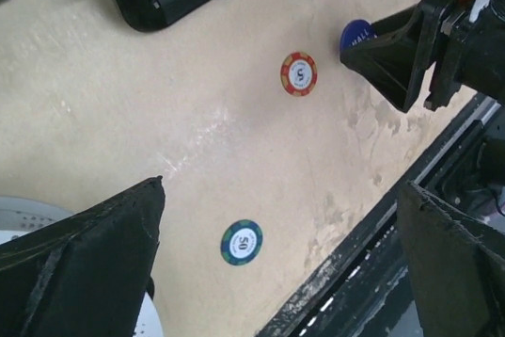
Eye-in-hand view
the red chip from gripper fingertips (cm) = 23
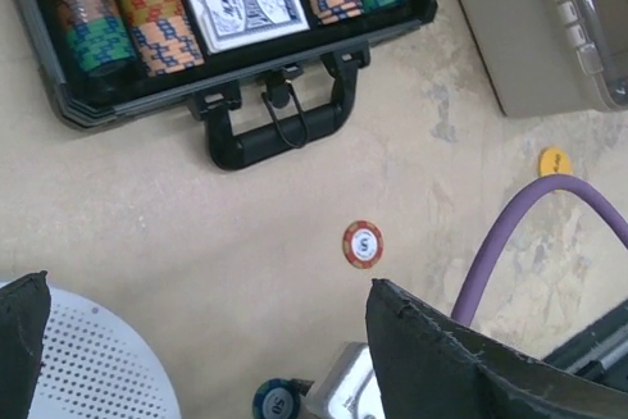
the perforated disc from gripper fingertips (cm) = 19
